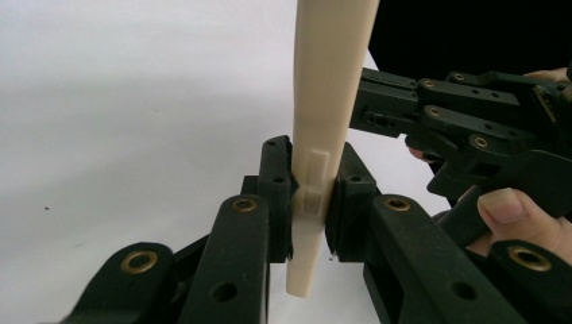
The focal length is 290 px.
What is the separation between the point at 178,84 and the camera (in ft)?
0.693

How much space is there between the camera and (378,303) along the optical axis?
0.239 feet

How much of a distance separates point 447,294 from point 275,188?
49 millimetres

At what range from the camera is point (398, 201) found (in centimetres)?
7.8

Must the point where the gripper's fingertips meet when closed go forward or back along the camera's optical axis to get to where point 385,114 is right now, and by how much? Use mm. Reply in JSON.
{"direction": "forward", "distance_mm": 26}

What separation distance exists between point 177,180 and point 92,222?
0.052 metres

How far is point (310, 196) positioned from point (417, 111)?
0.100 meters

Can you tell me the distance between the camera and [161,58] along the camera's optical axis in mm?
208

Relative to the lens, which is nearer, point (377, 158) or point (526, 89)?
point (526, 89)

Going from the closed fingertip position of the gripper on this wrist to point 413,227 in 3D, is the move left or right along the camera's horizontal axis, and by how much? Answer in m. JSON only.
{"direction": "right", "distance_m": 0.020}

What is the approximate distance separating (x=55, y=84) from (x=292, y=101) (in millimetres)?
194

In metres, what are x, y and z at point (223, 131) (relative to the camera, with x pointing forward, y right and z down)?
(0.224, -0.048, -0.023)

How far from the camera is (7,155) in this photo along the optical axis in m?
0.134

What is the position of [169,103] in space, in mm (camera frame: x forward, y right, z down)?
(201, -80, -40)

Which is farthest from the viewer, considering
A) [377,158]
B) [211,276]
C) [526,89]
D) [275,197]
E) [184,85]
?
[377,158]

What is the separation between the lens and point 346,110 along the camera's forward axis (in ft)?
0.236

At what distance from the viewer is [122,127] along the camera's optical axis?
0.173 m

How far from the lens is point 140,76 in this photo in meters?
0.193

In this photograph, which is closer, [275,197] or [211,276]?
[211,276]

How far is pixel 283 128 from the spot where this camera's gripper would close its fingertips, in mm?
164

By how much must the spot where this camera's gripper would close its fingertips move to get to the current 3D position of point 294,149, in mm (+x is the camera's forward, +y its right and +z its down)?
(-28, -7, -6)

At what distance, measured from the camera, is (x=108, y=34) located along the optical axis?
0.188 meters

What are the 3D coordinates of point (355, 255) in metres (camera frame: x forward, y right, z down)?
(0.090, 0.021, 0.029)

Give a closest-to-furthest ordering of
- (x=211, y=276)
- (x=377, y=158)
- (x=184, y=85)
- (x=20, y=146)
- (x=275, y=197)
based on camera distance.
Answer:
1. (x=211, y=276)
2. (x=275, y=197)
3. (x=20, y=146)
4. (x=184, y=85)
5. (x=377, y=158)

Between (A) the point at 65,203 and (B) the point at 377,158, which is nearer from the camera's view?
(A) the point at 65,203

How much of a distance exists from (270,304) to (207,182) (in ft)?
0.307

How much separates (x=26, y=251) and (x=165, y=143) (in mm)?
87
